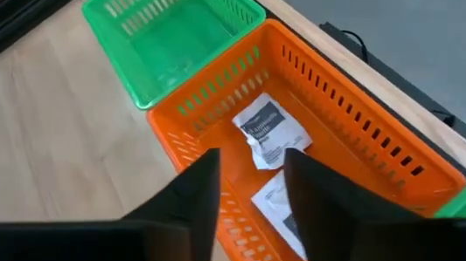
**Question:** What's the sideways correction so the jaws line up with the orange basket at column 355, row 141 (centimeters)? Roughly is fine. Use a full sentence.
**Answer:** The lateral offset of the orange basket at column 355, row 141 from the gripper fingertips is 7 cm to the right.

**Question:** Given the gripper's current pointing direction, how far ahead of the fingertips is the orange basket at column 355, row 141 (centimeters)? Roughly is fine. Use a full sentence.
**Answer:** The forward offset of the orange basket at column 355, row 141 from the gripper's fingertips along the gripper's pointing direction is 7 cm.

